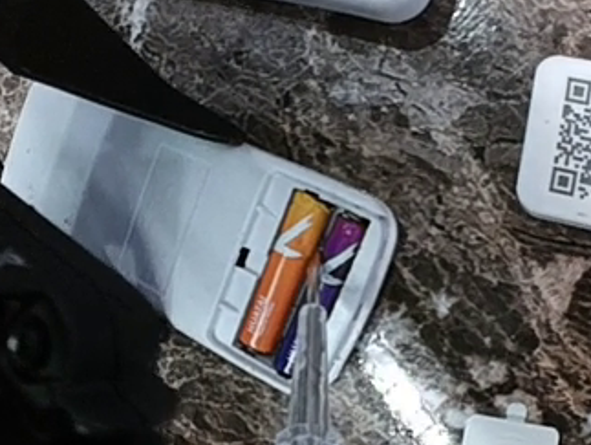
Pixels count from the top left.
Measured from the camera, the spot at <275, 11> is 18 cm away.
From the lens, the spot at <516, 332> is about 14 cm away.
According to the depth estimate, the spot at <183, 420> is 18 cm from the camera.
